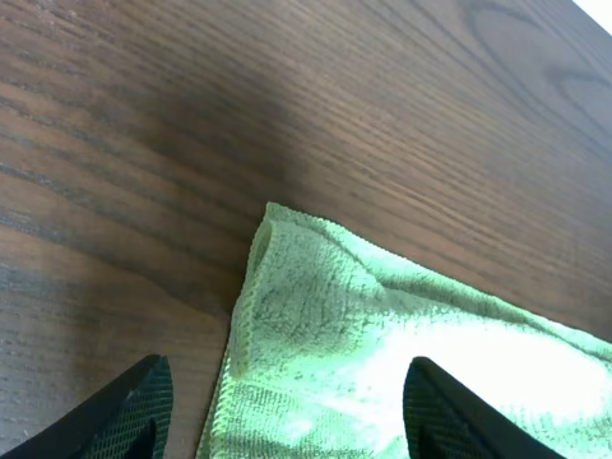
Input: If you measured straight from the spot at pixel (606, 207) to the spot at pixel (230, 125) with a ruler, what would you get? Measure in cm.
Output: 32.9 cm
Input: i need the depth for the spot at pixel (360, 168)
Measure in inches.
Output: 8.5 in
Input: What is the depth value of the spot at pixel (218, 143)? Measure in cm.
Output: 17.6 cm
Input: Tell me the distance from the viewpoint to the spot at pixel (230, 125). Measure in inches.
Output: 7.1 in
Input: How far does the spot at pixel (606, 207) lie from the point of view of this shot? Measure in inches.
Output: 13.8 in
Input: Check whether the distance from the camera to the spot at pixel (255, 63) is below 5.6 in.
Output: Nope
